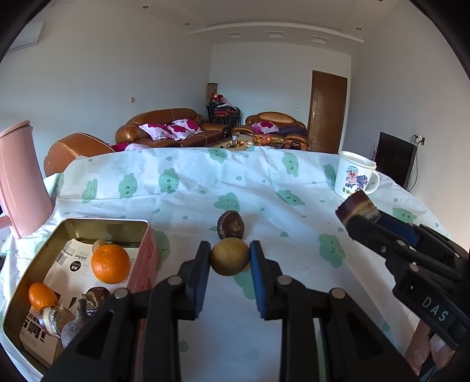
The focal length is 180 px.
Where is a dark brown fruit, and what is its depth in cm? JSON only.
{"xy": [231, 225], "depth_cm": 22.7}
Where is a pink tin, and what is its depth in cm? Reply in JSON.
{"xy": [148, 253], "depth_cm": 16.3}
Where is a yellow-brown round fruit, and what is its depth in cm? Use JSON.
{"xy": [230, 260], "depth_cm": 10.4}
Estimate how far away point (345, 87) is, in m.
2.95
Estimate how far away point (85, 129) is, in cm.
162.5
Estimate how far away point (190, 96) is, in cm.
346.9
